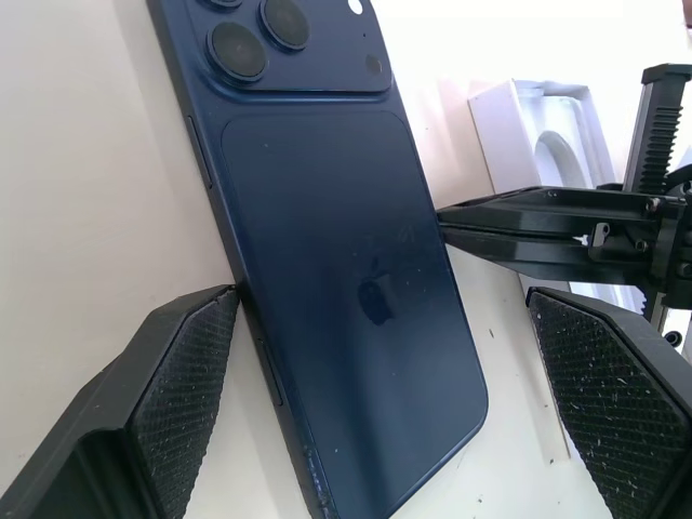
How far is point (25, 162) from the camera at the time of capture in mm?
81

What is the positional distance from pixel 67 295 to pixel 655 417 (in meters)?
0.103

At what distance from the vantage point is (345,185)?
4.56 inches

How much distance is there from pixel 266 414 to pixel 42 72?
0.088m

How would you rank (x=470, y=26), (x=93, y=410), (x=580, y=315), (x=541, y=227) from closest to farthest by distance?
(x=93, y=410), (x=580, y=315), (x=541, y=227), (x=470, y=26)

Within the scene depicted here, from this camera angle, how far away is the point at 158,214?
94mm

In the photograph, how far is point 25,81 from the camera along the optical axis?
8.3 cm

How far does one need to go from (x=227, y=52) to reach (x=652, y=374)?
103 millimetres

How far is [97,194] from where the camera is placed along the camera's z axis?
0.289ft

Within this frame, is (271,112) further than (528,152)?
No

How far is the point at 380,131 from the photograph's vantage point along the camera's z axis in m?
0.129

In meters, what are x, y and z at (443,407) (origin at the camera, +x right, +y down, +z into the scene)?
(0.030, 0.045, 0.130)

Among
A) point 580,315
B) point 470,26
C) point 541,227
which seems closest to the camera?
point 580,315

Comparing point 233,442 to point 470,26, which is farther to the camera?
point 470,26

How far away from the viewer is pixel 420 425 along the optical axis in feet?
0.397

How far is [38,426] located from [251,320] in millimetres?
44

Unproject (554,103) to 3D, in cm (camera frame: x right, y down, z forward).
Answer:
(11.3, -8.6, 22.9)

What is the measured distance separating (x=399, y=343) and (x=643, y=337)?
6.2 cm

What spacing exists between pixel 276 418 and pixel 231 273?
37mm

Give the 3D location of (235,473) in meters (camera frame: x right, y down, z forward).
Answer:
(-0.025, 0.047, 0.094)

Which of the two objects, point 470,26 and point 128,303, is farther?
point 470,26

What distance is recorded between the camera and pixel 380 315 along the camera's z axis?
4.62 inches

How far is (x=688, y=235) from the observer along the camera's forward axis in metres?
0.125
